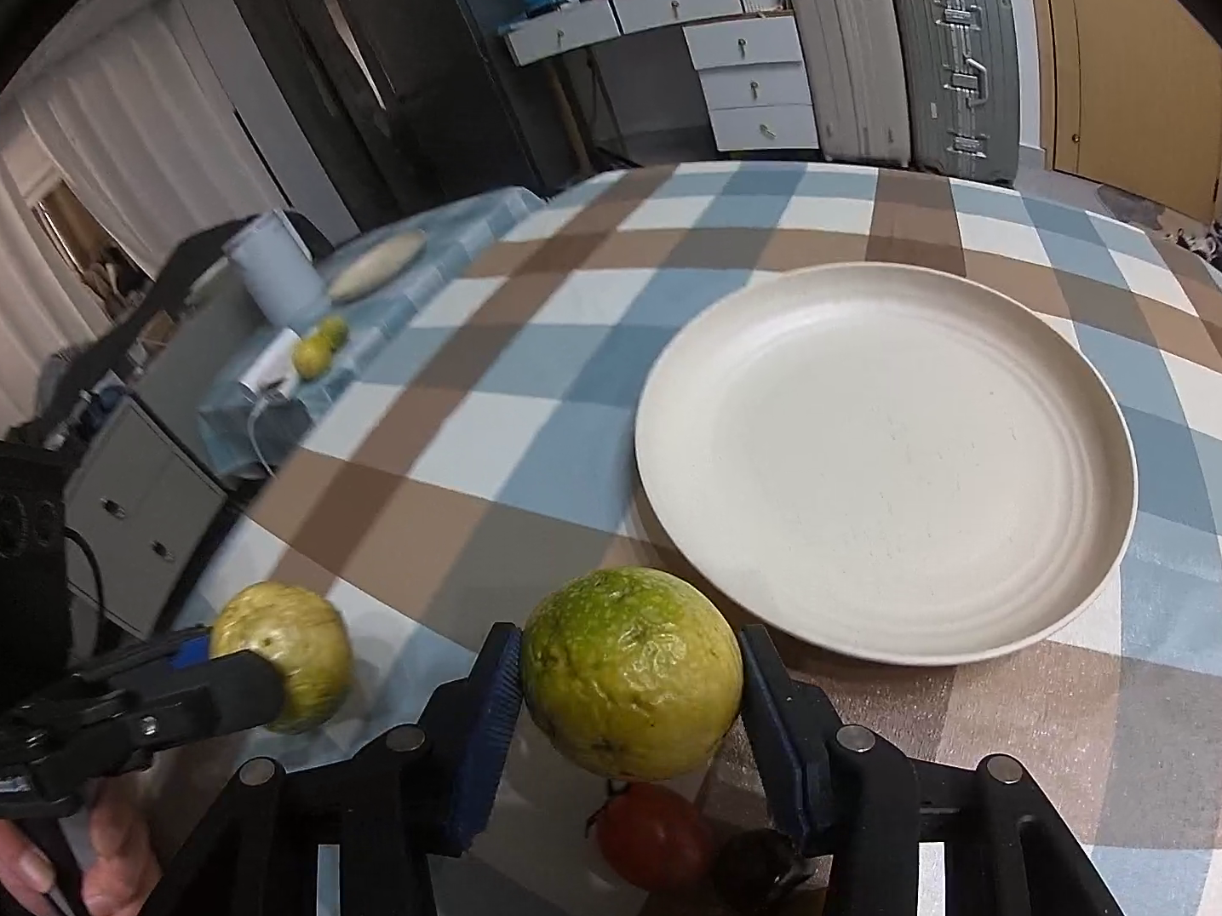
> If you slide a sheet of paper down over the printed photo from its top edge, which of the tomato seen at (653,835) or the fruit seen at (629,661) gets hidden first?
The fruit.
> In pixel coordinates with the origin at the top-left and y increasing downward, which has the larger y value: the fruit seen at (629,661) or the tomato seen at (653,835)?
The tomato.
